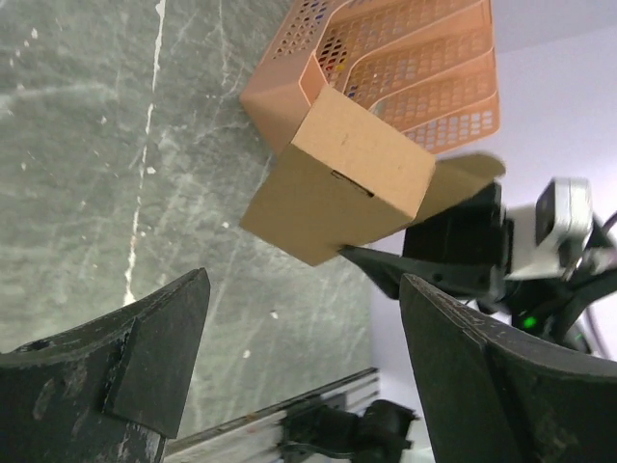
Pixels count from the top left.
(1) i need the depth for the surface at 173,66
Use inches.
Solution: 14.9 inches
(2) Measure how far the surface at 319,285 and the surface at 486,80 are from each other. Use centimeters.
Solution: 45.5 centimeters
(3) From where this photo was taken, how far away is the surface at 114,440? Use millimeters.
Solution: 80 millimeters
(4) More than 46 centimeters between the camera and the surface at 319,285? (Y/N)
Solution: Y
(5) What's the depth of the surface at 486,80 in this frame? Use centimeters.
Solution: 64.7 centimeters
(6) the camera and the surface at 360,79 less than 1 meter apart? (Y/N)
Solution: Y
